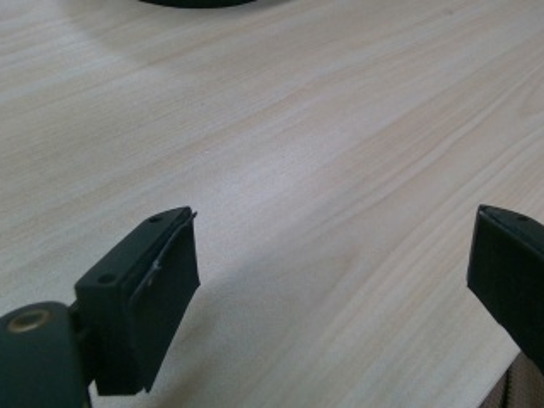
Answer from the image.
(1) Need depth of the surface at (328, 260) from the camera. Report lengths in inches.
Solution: 5.6
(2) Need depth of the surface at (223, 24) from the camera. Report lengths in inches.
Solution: 7.3
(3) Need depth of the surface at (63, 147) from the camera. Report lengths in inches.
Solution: 5.7
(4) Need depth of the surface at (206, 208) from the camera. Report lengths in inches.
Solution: 5.6
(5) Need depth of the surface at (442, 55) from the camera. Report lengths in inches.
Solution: 8.1
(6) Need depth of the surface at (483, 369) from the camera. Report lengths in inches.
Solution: 5.2
